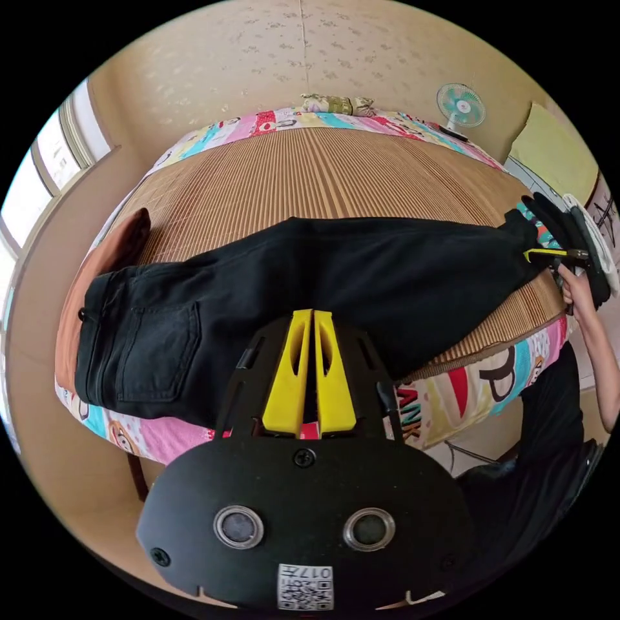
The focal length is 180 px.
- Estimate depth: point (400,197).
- It's roughly 320 millimeters from the lens.
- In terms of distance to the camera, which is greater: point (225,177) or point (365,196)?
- That's point (225,177).
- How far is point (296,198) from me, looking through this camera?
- It's roughly 318 millimeters from the lens.
